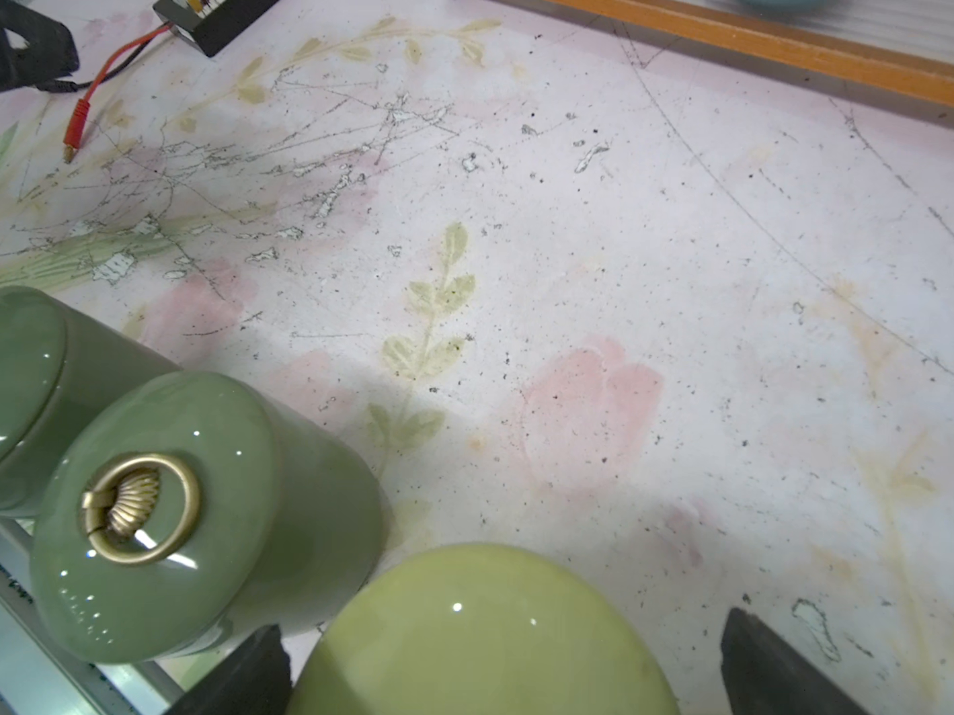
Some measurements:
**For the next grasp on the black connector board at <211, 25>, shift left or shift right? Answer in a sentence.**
In the photo, the black connector board at <211, 25> is found to the left of the gripper.

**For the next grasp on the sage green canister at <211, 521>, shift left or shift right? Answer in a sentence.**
In the photo, the sage green canister at <211, 521> is found to the left of the gripper.

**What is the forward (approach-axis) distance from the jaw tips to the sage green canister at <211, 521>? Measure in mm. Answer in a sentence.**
Along the tool axis, the sage green canister at <211, 521> sits beyond the tool tip by 23 mm.

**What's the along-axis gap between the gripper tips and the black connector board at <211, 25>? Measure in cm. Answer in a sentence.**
Depth-wise, along the approach, the black connector board at <211, 25> lies in front of the fingers by 34.4 cm.

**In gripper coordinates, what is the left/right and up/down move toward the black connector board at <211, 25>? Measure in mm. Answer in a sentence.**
To line the gripper up with the black connector board at <211, 25> in its own frame, it should move 219 mm to the left and 163 mm up.

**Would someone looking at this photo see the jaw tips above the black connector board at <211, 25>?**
No.

